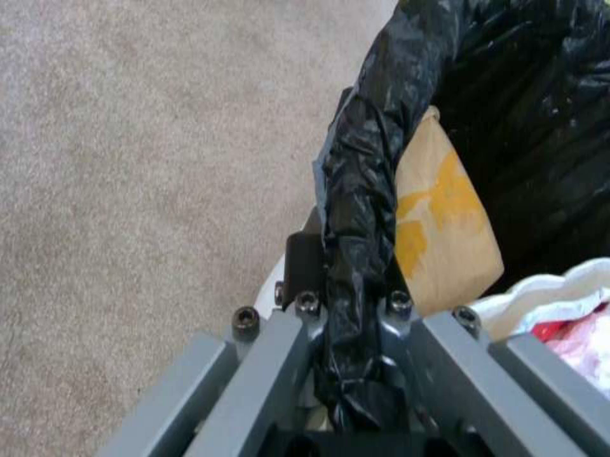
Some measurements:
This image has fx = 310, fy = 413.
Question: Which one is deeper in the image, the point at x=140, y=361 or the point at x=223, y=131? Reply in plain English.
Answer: I'd go with the point at x=223, y=131.

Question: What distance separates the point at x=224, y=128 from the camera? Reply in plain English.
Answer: Close to 52.2 cm.

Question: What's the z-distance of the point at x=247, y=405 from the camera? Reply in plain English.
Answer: The camera is 6.4 cm from the point at x=247, y=405.

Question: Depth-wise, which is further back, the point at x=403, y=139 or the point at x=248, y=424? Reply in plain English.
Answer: Farther: the point at x=403, y=139

